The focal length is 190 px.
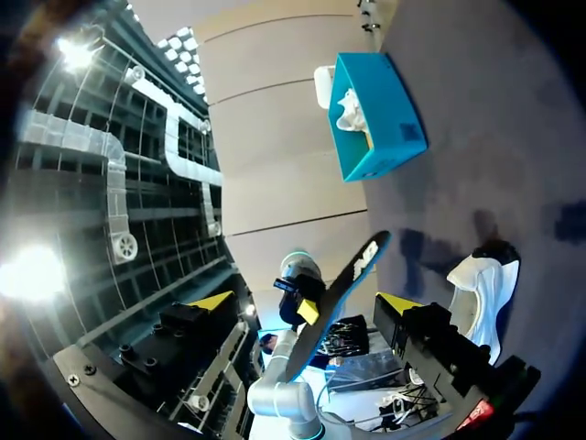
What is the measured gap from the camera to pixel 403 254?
23.77 inches

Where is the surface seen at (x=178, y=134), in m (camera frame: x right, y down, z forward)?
(-3.489, -2.486, 3.977)

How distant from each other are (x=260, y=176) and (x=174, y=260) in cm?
407.3

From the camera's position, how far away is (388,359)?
1.91 meters

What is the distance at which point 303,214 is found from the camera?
5.649 ft

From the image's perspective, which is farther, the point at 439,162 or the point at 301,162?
the point at 301,162

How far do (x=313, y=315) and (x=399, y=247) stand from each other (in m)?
0.50

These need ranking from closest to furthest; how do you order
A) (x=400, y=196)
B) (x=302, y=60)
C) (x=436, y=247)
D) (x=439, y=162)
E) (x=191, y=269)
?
(x=439, y=162) → (x=436, y=247) → (x=400, y=196) → (x=302, y=60) → (x=191, y=269)

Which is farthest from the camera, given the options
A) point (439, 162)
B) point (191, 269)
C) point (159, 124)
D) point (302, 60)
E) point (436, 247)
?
point (191, 269)

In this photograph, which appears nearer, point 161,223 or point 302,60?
point 302,60

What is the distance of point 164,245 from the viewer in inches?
152.14

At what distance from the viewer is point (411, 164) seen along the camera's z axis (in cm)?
44.2

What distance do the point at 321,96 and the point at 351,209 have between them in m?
1.09

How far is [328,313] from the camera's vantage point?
23.6 centimetres

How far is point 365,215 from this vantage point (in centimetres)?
171.1

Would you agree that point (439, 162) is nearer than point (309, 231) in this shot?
Yes

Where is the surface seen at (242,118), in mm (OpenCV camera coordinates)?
(-642, -1074, 1653)

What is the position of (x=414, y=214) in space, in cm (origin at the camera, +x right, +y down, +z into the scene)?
(30.8, -3.0, 48.7)

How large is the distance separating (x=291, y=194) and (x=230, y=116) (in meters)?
1.05

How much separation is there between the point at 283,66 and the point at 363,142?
1.54 metres

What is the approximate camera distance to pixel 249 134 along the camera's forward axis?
1.71 m

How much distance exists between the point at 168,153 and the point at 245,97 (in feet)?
11.98

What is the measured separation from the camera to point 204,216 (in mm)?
5302
